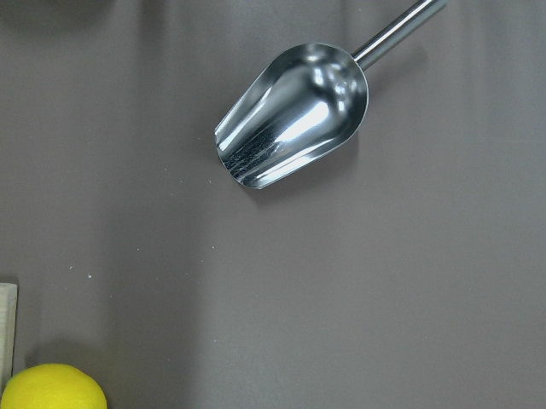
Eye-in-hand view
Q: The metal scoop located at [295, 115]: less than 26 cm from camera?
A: No.
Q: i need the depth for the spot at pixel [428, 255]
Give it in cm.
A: 38.1 cm.
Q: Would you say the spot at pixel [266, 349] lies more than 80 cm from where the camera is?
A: No.
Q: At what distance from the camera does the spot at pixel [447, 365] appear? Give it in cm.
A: 37.6 cm.
